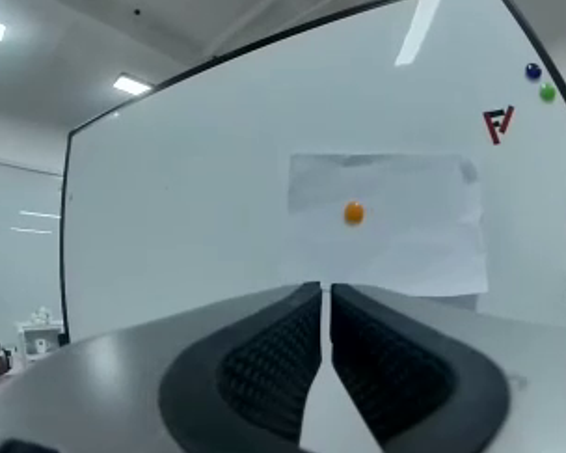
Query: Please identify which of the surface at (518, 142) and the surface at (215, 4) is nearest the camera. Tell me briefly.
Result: The surface at (518, 142), by the look of it.
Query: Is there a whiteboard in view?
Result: Yes, there is.
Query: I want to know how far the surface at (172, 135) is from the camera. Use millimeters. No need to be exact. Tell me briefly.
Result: Approximately 585 mm.
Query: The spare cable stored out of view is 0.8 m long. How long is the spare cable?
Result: 0.8 m
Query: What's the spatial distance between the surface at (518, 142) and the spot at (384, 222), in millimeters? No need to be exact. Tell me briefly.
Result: Roughly 252 mm in a straight line.
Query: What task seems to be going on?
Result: Possibly reaching for something on a whiteboard
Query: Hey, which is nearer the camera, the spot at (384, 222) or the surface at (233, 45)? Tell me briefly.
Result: That would be the spot at (384, 222).
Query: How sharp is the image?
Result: It is somewhat soft and blurry, with little fine detail.
